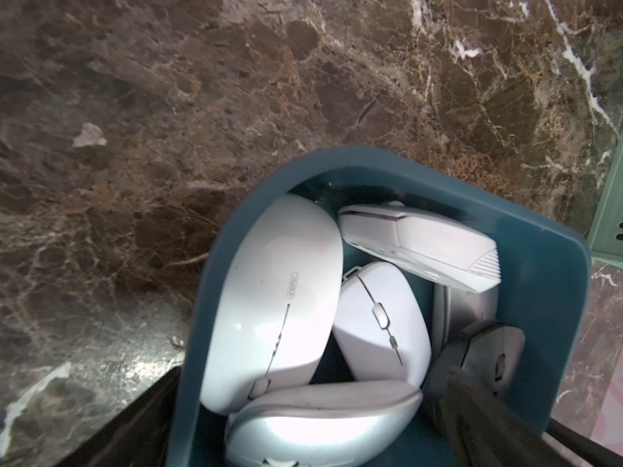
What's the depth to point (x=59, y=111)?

Roughly 9.8 centimeters

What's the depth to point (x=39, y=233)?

Roughly 10.2 centimeters

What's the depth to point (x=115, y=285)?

Roughly 11.5 centimeters

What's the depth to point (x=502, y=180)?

Roughly 21.3 centimeters

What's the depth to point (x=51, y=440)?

Roughly 11.5 centimeters

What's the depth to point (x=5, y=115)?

Roughly 9.2 centimeters

